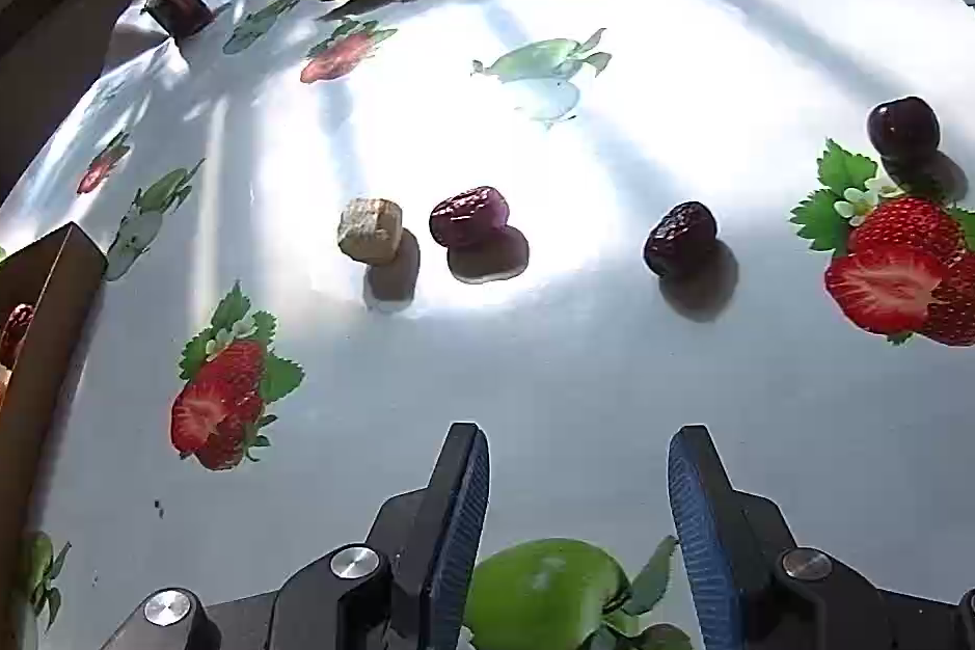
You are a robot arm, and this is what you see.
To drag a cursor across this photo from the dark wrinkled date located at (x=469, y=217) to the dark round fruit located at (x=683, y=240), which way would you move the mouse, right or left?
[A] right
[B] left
[A] right
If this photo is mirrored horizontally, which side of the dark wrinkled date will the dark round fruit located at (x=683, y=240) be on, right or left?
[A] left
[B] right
[A] left
